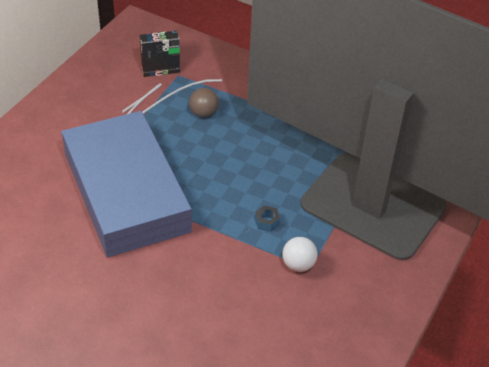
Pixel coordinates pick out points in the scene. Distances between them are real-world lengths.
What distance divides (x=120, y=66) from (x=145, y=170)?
0.36 m

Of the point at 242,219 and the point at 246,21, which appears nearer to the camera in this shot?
the point at 242,219

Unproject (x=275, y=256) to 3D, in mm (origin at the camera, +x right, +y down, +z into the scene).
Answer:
(52, 122, 1469)

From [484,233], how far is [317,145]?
4.227ft

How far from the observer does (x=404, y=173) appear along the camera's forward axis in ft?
4.77

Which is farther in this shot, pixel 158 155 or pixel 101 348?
pixel 158 155

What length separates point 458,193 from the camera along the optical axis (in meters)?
1.41

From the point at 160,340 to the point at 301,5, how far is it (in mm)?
559

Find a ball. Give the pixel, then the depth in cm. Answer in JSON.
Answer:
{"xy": [299, 254], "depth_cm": 140.9}

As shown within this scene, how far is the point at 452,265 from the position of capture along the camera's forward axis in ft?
4.82

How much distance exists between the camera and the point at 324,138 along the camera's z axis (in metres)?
1.52

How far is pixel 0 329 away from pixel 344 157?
0.68 m

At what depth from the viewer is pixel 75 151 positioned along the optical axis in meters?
1.53

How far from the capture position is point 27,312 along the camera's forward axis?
1376 millimetres

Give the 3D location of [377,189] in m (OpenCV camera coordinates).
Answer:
(0.222, 0.010, 1.476)

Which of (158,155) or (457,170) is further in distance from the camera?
(158,155)

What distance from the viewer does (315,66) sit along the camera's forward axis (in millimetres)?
1424

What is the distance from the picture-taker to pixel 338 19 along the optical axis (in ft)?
4.39
